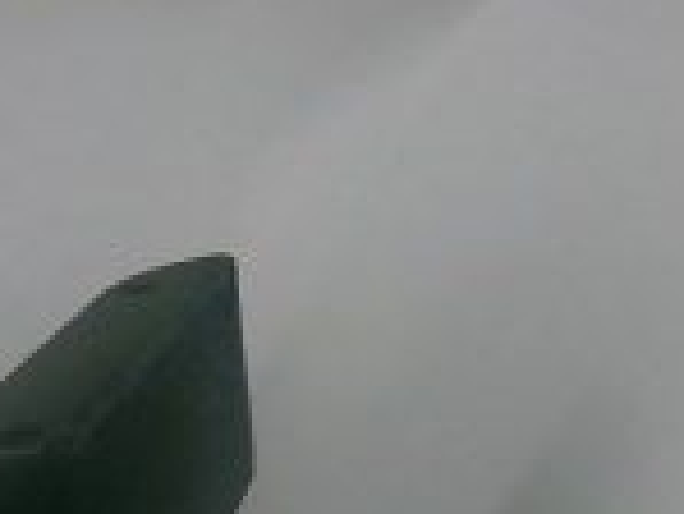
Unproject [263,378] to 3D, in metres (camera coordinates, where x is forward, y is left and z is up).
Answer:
(0.152, 0.011, -0.018)

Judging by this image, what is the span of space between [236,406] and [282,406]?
0.041 meters

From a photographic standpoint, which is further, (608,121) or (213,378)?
(608,121)

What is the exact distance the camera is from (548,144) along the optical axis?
16.9 cm

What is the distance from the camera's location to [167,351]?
0.093m

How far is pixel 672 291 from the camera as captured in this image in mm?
146

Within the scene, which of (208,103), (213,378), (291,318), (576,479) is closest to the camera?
(213,378)

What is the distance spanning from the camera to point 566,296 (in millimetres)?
150

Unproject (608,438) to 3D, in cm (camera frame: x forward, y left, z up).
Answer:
(13.4, -3.7, -2.5)

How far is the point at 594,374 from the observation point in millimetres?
140

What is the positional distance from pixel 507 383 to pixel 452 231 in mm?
30

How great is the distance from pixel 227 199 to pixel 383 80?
37 mm

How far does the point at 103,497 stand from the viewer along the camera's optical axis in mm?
81

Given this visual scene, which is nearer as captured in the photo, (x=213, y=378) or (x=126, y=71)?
(x=213, y=378)

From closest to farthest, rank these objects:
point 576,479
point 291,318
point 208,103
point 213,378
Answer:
point 213,378 → point 576,479 → point 291,318 → point 208,103

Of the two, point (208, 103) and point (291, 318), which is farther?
point (208, 103)

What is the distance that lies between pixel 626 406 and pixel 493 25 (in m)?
0.084

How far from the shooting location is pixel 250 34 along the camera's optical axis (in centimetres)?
20.1

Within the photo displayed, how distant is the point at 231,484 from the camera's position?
10.6 cm

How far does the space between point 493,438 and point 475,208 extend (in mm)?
42

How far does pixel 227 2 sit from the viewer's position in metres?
0.208

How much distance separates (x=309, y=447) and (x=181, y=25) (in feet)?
0.324

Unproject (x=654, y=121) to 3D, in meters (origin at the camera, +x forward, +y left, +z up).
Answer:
(0.168, -0.054, 0.024)
